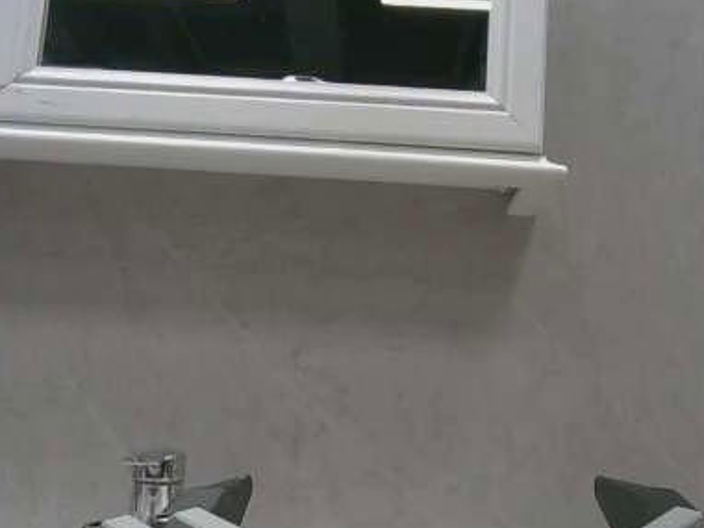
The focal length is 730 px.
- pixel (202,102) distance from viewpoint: 616 mm
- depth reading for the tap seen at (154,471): 576 mm
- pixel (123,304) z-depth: 703 mm
